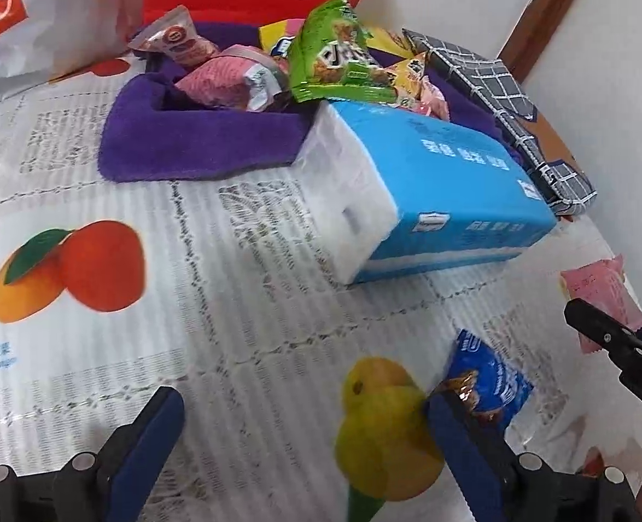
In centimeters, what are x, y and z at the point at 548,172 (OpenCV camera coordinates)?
(25.2, -10.6, 30.3)

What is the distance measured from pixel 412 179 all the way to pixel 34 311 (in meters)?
0.17

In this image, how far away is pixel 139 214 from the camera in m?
0.15

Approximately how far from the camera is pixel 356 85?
0.552 ft

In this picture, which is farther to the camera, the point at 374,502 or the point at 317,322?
the point at 317,322

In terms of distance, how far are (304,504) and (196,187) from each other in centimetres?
16.0

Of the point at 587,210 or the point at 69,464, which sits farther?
the point at 587,210

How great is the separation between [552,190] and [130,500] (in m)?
0.41

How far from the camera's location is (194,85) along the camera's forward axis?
7.44 inches

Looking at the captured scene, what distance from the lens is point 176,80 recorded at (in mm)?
213

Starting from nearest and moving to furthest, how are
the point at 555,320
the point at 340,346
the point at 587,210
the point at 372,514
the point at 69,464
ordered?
the point at 69,464 < the point at 372,514 < the point at 340,346 < the point at 555,320 < the point at 587,210

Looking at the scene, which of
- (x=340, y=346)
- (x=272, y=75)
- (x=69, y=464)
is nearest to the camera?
(x=69, y=464)

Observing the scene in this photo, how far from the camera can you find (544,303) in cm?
22.4

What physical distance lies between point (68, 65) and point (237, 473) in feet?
1.15

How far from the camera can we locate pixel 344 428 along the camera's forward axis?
4.82 inches

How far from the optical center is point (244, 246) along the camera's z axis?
16.0 cm

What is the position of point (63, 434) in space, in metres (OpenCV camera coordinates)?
(-0.094, 0.060, 0.083)

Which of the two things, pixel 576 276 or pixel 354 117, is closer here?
pixel 354 117

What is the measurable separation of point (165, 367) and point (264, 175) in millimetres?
123

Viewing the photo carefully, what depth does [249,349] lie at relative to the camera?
0.13 metres

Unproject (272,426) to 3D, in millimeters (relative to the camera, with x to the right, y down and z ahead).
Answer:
(-18, 62, 114)

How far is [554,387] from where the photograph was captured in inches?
6.76

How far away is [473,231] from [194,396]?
5.80 inches
